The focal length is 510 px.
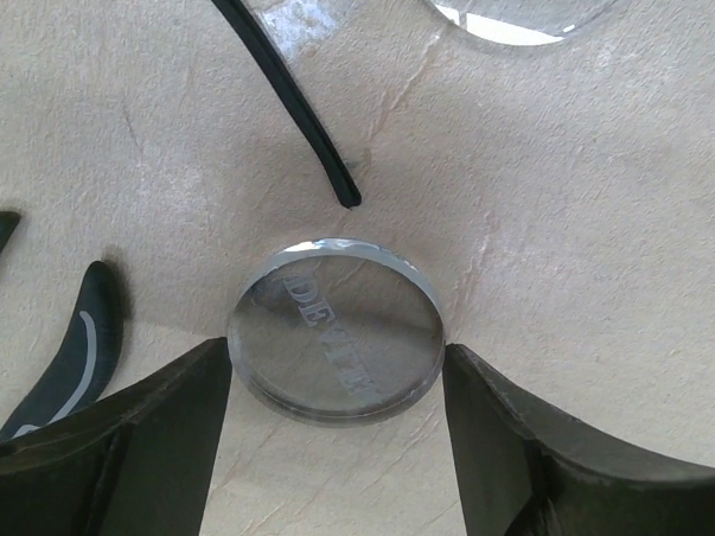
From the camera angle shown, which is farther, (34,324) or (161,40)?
(34,324)

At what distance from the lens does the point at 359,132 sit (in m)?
0.13

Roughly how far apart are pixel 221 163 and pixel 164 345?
0.211 ft

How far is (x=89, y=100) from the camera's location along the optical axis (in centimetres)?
12.4

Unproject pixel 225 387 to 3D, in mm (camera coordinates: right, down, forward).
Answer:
(-36, 33, 142)

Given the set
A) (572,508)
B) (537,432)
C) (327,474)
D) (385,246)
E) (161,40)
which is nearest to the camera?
(572,508)

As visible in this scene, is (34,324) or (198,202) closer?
(198,202)

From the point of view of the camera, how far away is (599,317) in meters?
0.15

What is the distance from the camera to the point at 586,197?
0.14 meters

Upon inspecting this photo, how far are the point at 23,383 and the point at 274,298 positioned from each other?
93mm

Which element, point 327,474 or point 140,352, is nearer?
point 140,352

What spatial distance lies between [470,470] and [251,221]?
8.3 cm

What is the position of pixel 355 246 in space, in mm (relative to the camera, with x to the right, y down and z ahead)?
(-1, -6, 142)

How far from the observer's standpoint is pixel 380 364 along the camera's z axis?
16.2 centimetres

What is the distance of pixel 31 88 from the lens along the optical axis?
4.83 inches

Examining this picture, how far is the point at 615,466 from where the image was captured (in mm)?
63

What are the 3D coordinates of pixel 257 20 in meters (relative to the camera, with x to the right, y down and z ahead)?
(-0.023, -0.056, 0.115)

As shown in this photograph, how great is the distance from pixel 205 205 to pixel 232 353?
0.162 feet

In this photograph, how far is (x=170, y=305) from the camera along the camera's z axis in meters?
0.15

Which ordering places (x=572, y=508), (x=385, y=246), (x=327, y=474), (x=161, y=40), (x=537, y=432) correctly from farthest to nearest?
(x=327, y=474), (x=385, y=246), (x=161, y=40), (x=537, y=432), (x=572, y=508)

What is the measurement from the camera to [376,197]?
136 millimetres

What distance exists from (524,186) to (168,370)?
0.10 m
